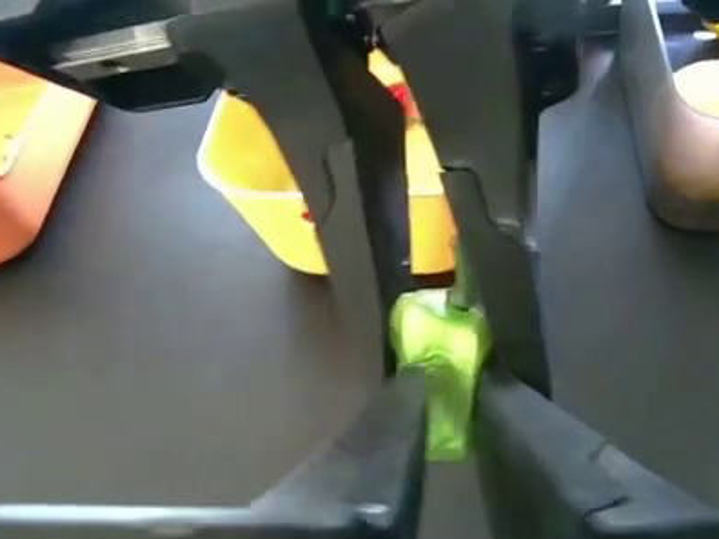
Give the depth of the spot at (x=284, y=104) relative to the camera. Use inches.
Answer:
About 4.7 inches.
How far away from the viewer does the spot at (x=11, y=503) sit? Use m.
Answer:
0.280 meters or so.
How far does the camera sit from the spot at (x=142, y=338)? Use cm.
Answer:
I'd say 32.1 centimeters.
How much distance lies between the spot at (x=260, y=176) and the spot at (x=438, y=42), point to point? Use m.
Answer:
~0.222 meters
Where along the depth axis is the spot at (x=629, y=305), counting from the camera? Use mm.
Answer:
I'd estimate 278 millimeters.
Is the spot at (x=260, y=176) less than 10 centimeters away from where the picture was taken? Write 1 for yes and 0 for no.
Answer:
0
